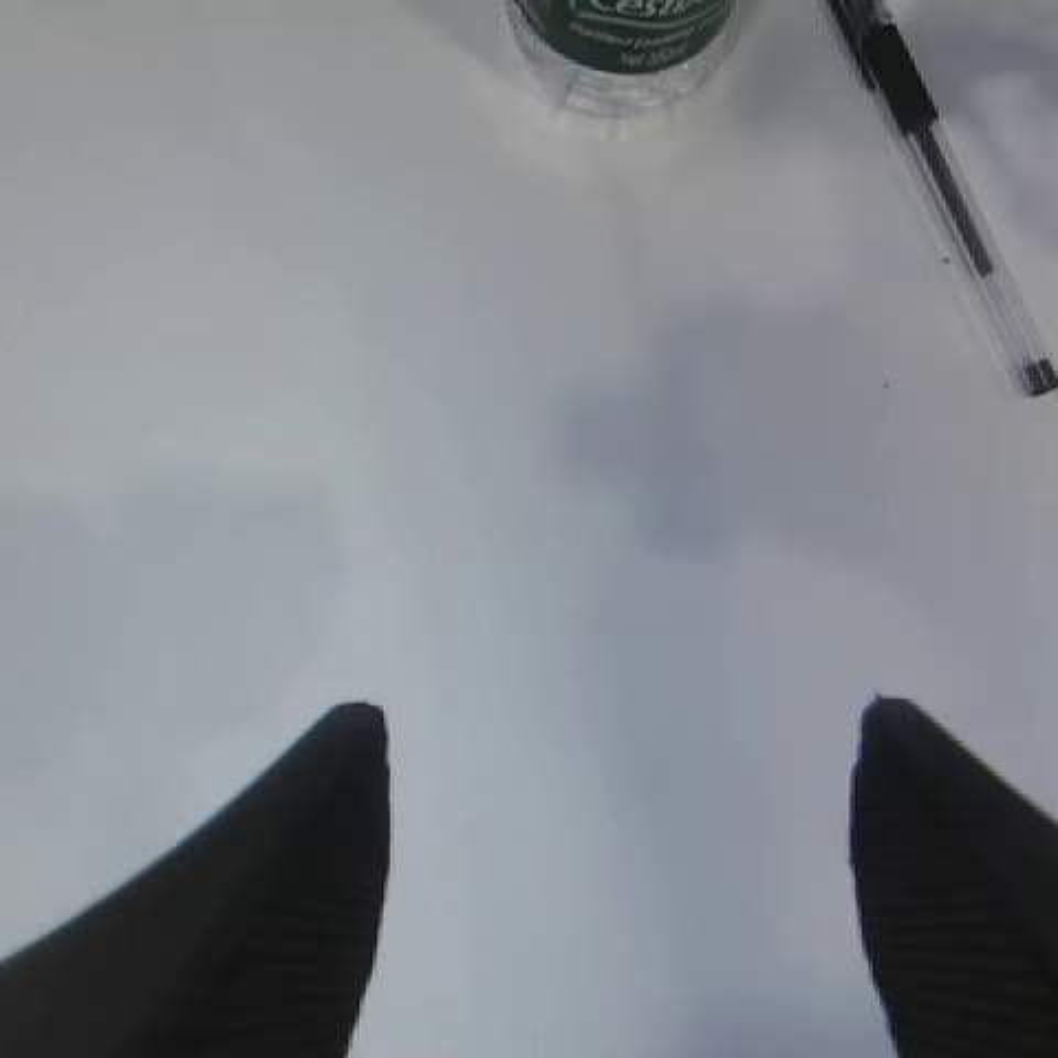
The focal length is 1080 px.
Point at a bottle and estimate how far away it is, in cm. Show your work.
Pixel: (607, 56)
Opposite edges: (527, 58), (719, 58)
Span in pixels = 719 − 527 = 192 px
Actual span ≈ 5.1 cm
Depth = focal length × actual span / span in pixels = 1080 × 5.1 / 192 = 28.7 cm
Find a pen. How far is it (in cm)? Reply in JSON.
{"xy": [876, 45], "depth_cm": 30.4}
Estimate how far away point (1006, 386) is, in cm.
29.9
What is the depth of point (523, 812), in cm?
27.5
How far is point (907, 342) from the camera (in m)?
0.299
